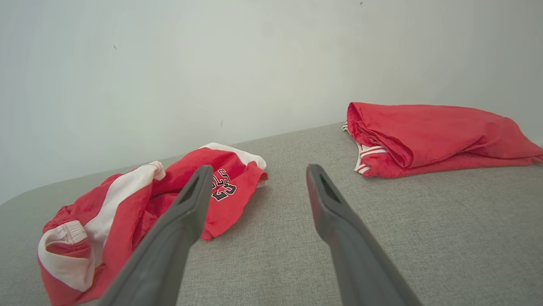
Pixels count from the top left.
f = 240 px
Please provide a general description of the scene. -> Two pieces of red and white fabric, which appear to be garments, rest on a grey surface in front of a pale, plain wall. The one on the left is loosely crumpled, while the one on the right is folded over more compactly. Two dark gripper fingers extend into the view from the bottom of the photo.
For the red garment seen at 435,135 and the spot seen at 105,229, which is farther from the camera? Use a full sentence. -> Given the red garment seen at 435,135 and the spot seen at 105,229, the farther one from the lens is the red garment.
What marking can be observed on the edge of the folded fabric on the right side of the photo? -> The edge of the fabric bears white stripes against the red.
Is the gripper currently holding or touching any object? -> No, the gripper's jaws are open and nothing is held between them.
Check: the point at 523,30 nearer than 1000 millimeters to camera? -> Yes.
